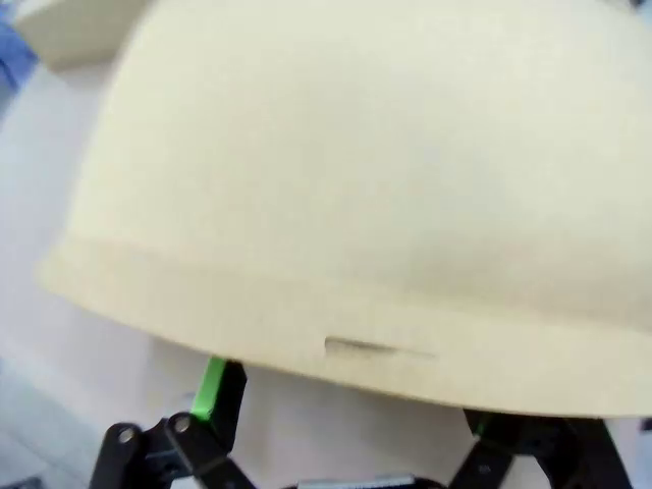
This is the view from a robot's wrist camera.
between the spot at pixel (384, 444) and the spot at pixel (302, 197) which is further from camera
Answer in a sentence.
In this photo, of the spot at pixel (384, 444) and the spot at pixel (302, 197), the more distant one is the spot at pixel (384, 444).
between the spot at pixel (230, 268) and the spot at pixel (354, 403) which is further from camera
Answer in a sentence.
In this photo, of the spot at pixel (230, 268) and the spot at pixel (354, 403), the more distant one is the spot at pixel (354, 403).
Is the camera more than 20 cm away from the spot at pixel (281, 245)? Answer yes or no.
No
